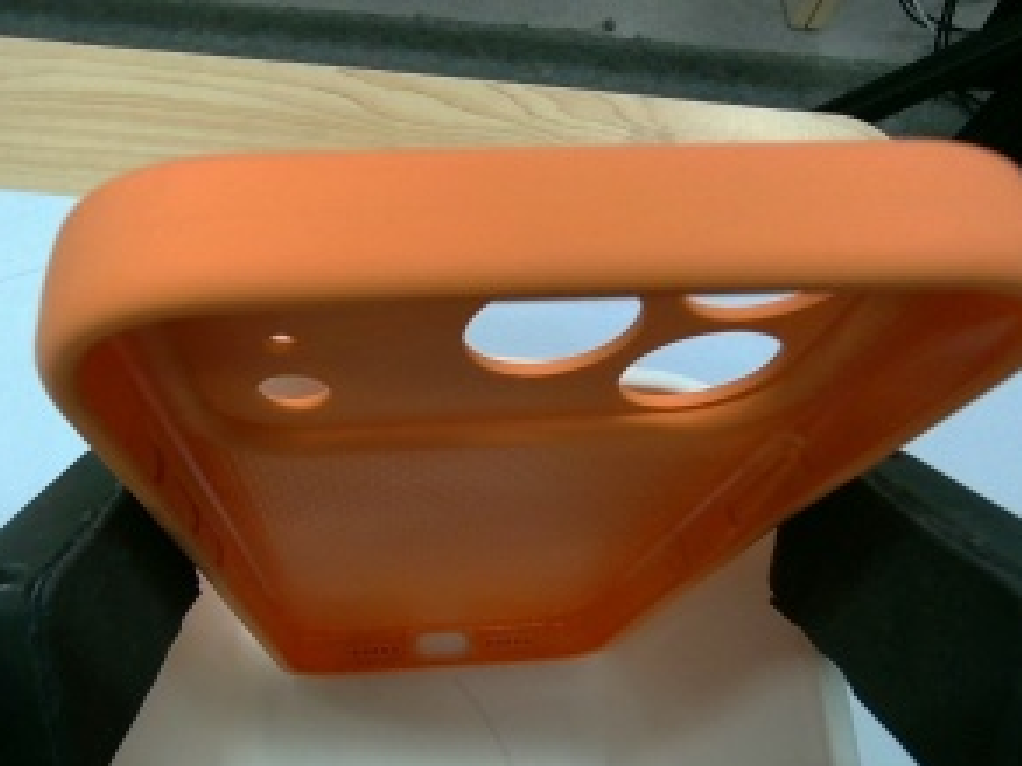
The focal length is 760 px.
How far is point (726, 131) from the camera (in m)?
0.298
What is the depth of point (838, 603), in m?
0.085
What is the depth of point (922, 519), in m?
0.073
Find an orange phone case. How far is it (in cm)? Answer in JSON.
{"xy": [306, 278], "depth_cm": 4.4}
